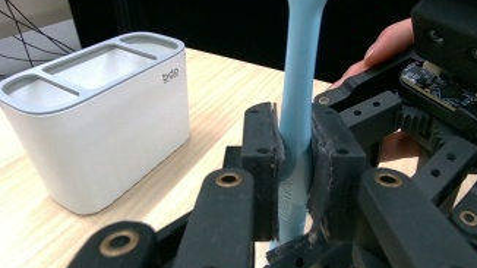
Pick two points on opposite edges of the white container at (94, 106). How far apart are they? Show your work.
Actual size ≈ 12.7 cm
Edges: (78, 51), (146, 173)
Size in the image = √((146 − 78)² + (173 − 51)²) = 140 px
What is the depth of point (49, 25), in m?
1.459
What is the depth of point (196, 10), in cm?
109.7
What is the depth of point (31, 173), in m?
0.309
